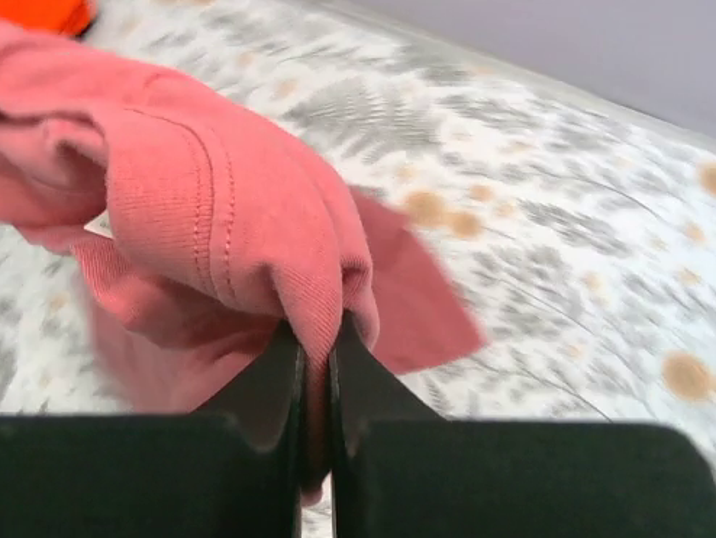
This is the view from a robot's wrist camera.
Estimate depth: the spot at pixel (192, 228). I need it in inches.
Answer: It's 4.5 inches away.
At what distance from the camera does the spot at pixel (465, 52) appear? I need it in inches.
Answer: Close to 23.8 inches.
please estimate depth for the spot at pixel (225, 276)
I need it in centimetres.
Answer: It's 11.6 centimetres away.
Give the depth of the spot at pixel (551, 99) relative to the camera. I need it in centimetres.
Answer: Roughly 58.7 centimetres.
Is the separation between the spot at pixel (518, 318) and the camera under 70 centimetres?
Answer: yes
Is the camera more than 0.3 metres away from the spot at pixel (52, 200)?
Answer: no
